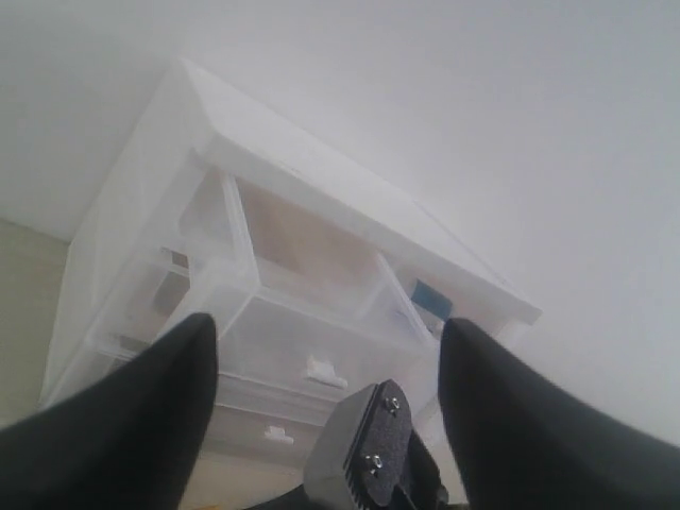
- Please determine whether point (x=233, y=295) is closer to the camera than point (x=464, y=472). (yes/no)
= no
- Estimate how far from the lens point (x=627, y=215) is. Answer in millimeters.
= 699
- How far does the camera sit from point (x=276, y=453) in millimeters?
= 444
